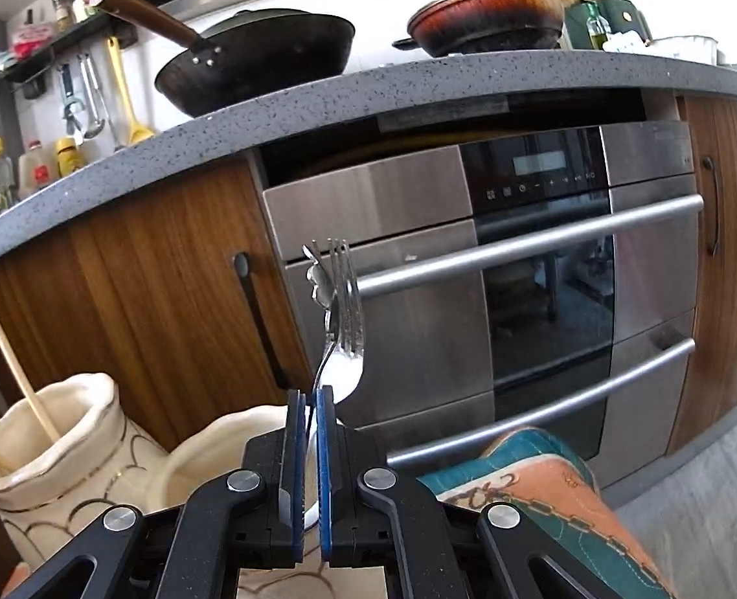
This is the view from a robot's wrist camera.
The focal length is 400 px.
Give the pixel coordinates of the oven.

(537, 291)

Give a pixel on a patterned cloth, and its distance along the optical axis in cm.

(558, 498), 20.8 centimetres

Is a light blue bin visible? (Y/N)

N

